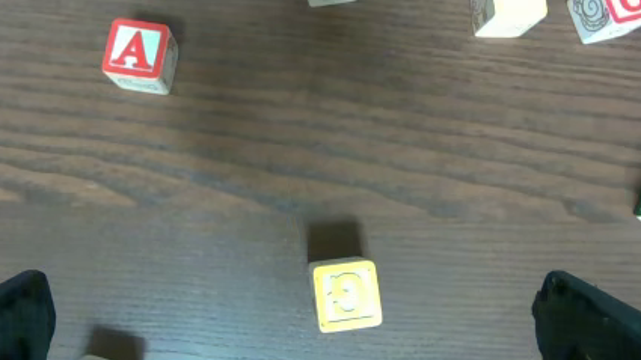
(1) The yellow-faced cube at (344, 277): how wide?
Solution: 2.9 centimetres
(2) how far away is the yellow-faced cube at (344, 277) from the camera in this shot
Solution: 23.3 centimetres
